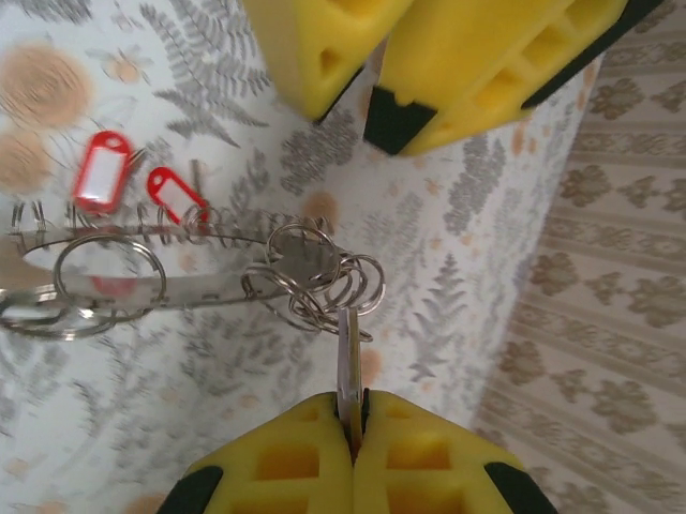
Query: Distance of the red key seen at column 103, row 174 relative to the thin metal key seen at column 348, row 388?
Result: About 21.9 cm.
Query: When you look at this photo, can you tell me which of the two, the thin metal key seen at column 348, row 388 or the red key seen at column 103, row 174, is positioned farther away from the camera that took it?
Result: The red key.
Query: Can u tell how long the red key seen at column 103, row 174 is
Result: About 4.7 cm.
